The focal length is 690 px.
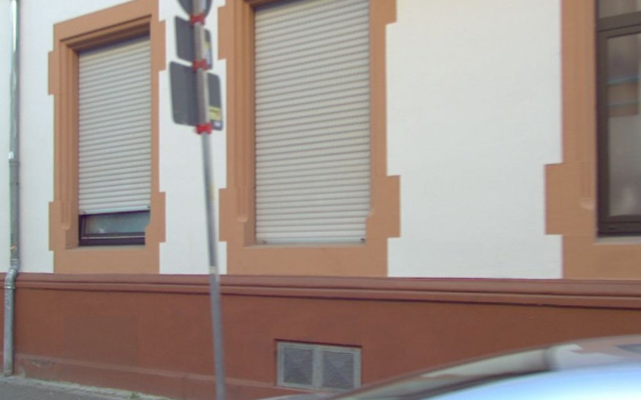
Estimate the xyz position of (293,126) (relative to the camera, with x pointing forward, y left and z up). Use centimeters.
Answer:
(642, 27, 65)

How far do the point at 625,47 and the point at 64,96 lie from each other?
5441 millimetres

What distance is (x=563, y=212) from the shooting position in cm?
519

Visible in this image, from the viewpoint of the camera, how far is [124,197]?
728 centimetres

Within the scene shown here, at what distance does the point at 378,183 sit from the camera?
5.84 m

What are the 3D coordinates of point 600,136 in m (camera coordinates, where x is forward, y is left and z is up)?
(5.24, -1.89, 0.41)

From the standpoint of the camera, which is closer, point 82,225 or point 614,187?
point 614,187

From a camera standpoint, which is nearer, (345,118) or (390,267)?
(390,267)

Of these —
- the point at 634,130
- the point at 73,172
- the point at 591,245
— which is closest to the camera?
the point at 591,245

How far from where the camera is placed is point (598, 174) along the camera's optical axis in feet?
17.0

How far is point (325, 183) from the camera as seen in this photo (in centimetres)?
626

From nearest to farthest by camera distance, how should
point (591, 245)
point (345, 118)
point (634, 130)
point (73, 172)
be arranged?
point (591, 245), point (634, 130), point (345, 118), point (73, 172)

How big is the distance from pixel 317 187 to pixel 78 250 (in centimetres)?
287

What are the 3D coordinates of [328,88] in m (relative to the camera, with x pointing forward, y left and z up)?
(6.31, -0.04, 0.95)

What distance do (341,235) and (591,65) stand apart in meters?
2.23

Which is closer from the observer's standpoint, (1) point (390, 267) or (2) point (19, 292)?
(1) point (390, 267)

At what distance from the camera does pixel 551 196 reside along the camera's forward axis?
5.24 meters

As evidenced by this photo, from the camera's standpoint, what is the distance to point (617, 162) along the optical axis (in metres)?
5.33

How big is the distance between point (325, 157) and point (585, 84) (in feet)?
6.83

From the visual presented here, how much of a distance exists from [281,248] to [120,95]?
2689mm

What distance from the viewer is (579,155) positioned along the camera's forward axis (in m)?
5.19

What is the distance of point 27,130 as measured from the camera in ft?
25.5

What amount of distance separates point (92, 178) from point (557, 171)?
4.76m
